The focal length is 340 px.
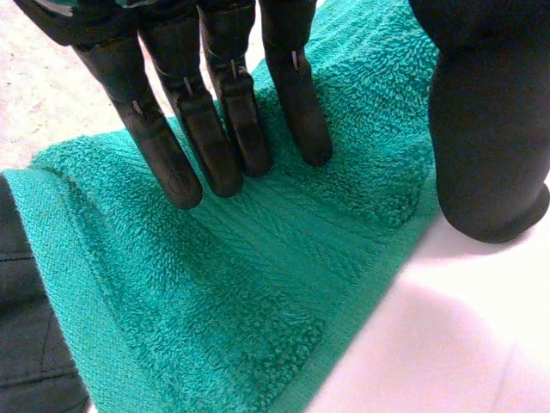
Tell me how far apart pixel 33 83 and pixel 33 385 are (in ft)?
1.543

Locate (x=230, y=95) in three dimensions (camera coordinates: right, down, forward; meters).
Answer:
(-0.019, -0.047, 0.140)

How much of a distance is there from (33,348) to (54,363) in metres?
0.011

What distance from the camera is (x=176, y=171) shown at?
0.435ft

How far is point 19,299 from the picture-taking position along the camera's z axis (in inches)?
5.81

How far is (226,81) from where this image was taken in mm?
139

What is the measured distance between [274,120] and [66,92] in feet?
1.506

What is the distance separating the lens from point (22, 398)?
124 millimetres

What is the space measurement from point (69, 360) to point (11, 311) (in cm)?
3.5

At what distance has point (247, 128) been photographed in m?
0.143

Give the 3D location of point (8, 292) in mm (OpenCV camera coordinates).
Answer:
(-116, 36, 145)

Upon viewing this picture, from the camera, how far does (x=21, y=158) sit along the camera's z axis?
45.2cm

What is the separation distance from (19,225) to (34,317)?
4.2 cm

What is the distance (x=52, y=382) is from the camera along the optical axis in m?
0.131

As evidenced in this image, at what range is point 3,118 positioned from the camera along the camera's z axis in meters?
0.438

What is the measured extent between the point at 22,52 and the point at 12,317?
0.455 m

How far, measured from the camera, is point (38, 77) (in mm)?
458

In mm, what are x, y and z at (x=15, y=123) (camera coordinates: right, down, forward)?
(-347, -115, 446)
